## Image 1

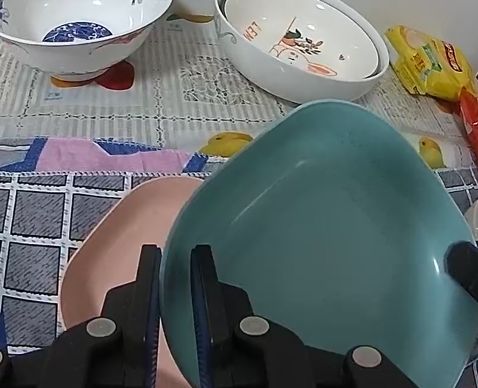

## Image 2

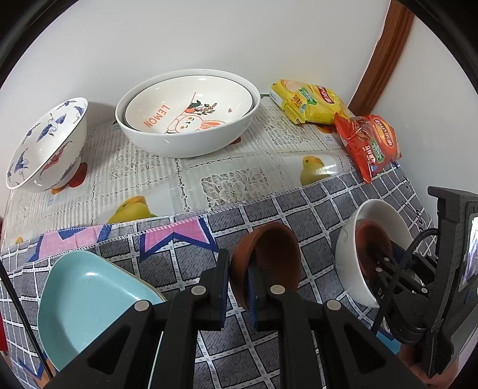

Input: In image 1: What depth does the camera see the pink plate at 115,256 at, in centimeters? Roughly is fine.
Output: 22 centimetres
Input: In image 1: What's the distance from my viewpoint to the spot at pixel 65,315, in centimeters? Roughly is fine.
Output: 18 centimetres
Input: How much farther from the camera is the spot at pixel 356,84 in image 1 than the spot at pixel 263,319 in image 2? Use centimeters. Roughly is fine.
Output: 25 centimetres
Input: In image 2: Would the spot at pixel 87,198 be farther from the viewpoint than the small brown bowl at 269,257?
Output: Yes
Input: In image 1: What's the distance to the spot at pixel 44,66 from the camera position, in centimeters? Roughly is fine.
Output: 26 centimetres
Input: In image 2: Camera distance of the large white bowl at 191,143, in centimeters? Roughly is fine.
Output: 18 centimetres
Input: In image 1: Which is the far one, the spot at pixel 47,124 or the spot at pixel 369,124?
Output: The spot at pixel 47,124
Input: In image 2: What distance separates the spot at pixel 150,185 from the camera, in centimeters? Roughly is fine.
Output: 21 centimetres
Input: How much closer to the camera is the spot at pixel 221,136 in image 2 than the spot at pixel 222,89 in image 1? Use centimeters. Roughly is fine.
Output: 17 centimetres
